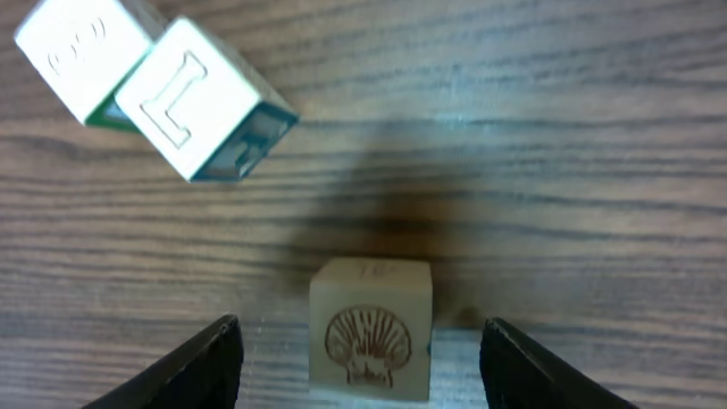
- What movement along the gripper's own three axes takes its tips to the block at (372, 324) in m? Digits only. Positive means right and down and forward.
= (+0.003, -0.010, -0.005)
